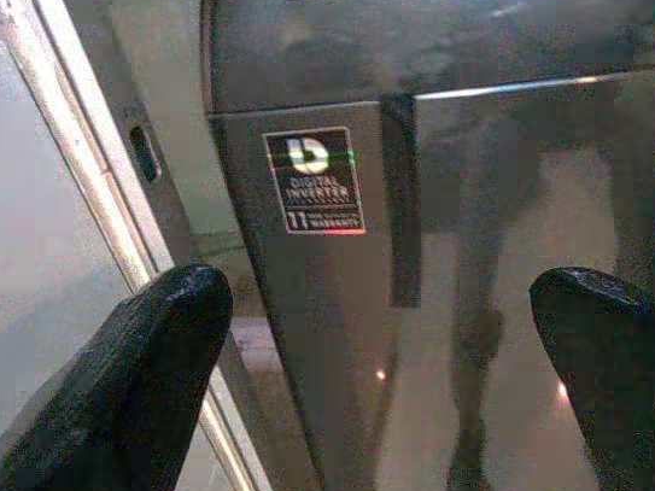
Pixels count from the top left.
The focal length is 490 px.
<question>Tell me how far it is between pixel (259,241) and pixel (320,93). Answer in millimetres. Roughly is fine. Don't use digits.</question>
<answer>One hundred millimetres.</answer>
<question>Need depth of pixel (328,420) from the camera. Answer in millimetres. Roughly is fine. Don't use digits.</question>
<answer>Three hundred eighty-nine millimetres.</answer>
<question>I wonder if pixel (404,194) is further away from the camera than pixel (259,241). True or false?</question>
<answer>False.</answer>
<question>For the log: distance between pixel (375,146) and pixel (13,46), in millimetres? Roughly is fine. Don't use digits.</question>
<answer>One hundred sixty-five millimetres.</answer>
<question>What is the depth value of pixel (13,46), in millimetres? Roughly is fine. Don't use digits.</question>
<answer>Two hundred sixteen millimetres.</answer>
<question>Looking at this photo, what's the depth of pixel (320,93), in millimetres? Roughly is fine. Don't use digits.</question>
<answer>Two hundred thirty-seven millimetres.</answer>
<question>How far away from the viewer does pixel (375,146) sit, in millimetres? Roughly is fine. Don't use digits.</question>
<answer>Two hundred forty-four millimetres.</answer>
